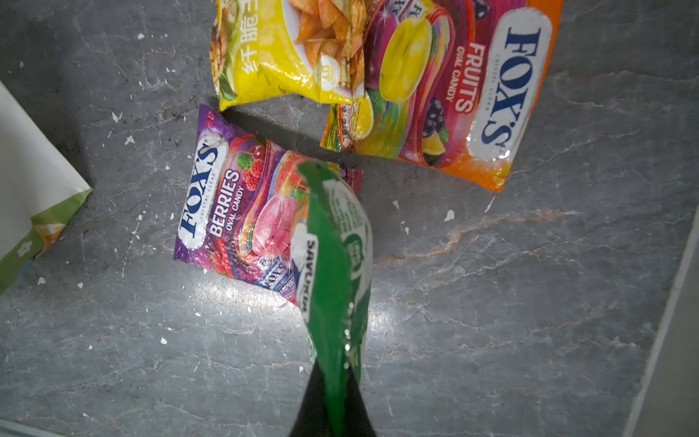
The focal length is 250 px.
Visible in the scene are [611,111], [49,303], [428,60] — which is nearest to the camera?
[428,60]

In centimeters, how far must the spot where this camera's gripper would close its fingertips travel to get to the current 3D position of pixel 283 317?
17.0

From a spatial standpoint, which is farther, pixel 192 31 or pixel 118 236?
pixel 118 236

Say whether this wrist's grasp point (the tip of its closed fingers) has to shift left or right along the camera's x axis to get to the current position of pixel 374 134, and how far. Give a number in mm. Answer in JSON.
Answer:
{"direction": "right", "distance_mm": 31}

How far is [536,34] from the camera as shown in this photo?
16.4 cm

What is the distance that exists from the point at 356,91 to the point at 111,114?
0.807 feet

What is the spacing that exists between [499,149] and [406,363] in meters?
0.197

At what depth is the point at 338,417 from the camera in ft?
0.203

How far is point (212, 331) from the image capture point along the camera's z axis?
0.864 feet

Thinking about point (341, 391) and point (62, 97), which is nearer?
point (341, 391)

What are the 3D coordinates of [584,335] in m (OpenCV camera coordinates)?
(0.221, 0.097, 0.215)

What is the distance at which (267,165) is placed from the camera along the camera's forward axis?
0.644 ft

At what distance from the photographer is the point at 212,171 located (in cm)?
20.3

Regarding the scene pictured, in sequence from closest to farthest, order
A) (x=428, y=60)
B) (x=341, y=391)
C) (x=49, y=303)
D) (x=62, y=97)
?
(x=341, y=391) < (x=428, y=60) < (x=62, y=97) < (x=49, y=303)

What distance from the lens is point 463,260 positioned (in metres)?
0.220

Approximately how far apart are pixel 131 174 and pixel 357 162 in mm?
229

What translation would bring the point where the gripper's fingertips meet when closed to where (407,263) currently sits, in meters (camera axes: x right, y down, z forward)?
(0.068, -0.011, 0.132)

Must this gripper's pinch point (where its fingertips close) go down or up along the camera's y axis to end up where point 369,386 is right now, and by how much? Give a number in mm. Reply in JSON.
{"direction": "down", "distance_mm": 110}

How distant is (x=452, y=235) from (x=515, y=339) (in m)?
0.108

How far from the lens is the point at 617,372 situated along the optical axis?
216 mm

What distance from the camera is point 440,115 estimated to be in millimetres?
173

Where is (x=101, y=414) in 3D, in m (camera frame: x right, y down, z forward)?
(-0.287, 0.227, 0.301)

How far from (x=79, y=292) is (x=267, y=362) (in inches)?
9.00

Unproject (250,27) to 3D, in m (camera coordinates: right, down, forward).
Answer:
(-0.059, -0.126, 0.172)

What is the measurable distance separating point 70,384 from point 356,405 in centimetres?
43.2

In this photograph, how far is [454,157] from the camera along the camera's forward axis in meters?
0.182

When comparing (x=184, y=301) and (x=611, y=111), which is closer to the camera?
(x=611, y=111)
